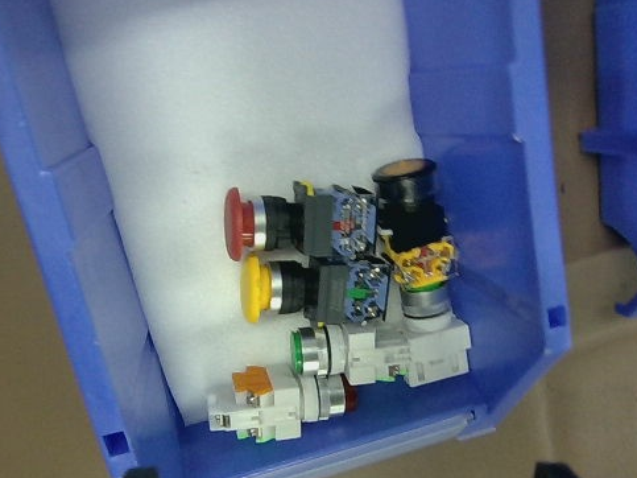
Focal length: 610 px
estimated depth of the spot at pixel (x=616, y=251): 0.418 m.
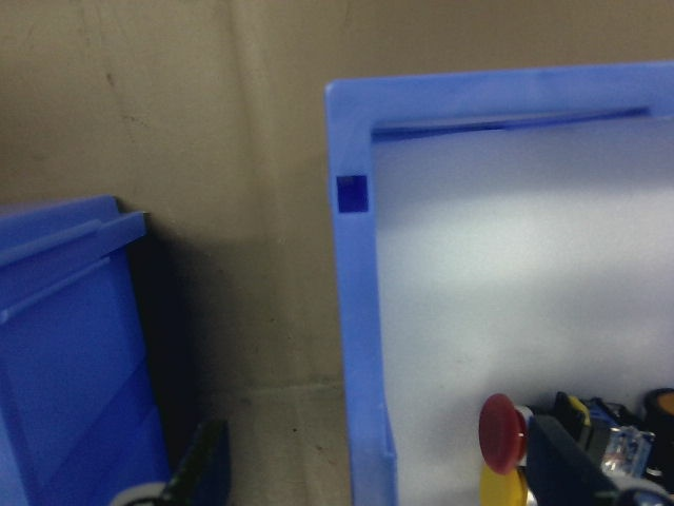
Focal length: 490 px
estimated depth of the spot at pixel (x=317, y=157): 0.260 m.
